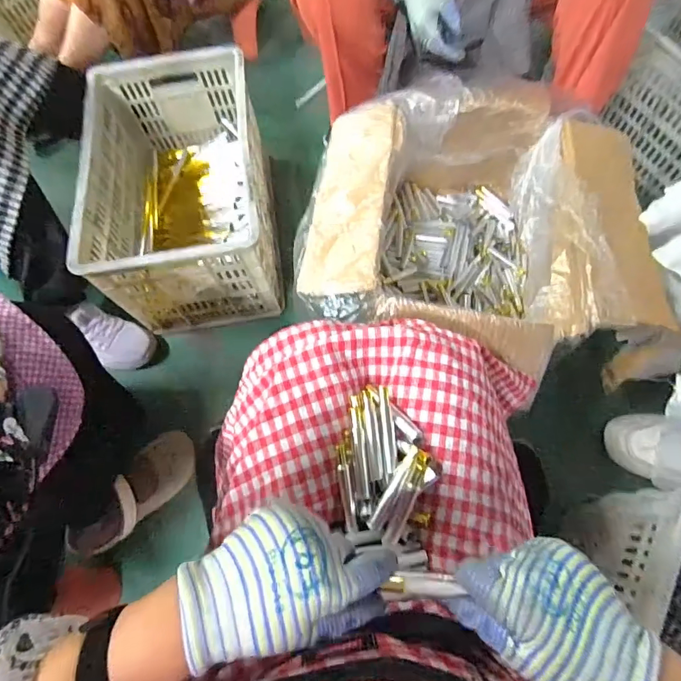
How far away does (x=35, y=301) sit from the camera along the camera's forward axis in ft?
2.468

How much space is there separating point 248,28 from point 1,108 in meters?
0.724

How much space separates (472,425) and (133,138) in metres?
0.938

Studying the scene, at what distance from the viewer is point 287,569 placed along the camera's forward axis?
0.257 meters

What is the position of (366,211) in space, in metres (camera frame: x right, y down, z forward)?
(0.038, -0.192, 0.632)

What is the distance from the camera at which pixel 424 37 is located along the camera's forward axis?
0.710m

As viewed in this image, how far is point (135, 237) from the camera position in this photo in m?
0.862

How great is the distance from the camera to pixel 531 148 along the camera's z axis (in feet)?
2.408

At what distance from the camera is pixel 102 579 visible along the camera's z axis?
2.267 feet

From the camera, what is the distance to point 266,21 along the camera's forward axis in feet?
3.805

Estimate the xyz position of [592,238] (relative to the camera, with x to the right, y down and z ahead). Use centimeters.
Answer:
(35.4, -14.3, 59.7)

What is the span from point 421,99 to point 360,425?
23.23 inches

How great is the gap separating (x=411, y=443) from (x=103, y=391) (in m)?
0.498

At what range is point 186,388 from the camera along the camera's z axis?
916 millimetres

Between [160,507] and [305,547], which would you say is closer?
[305,547]

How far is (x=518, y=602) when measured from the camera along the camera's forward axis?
0.269 meters

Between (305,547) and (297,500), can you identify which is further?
(297,500)

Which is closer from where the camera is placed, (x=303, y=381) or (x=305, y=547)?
(x=305, y=547)

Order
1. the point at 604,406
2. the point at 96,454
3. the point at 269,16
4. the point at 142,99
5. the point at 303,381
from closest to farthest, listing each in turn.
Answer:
the point at 303,381
the point at 96,454
the point at 604,406
the point at 142,99
the point at 269,16

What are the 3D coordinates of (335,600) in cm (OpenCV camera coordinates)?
(-0.3, 15.8, 25.4)

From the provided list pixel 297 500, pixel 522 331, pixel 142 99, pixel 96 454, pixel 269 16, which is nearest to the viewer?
pixel 297 500

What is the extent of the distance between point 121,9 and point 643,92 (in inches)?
44.16

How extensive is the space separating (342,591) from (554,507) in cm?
57.7
